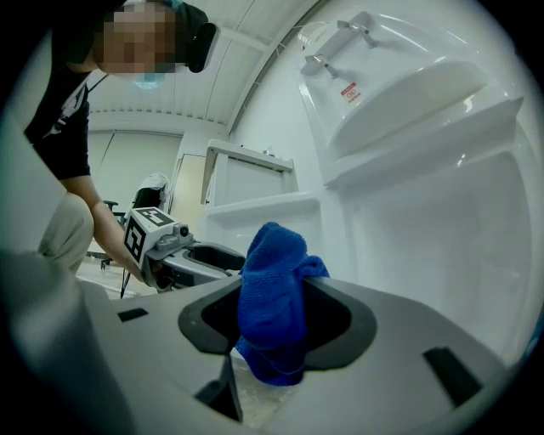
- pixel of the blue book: Can't see any blue book.
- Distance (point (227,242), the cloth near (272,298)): 0.222 m.
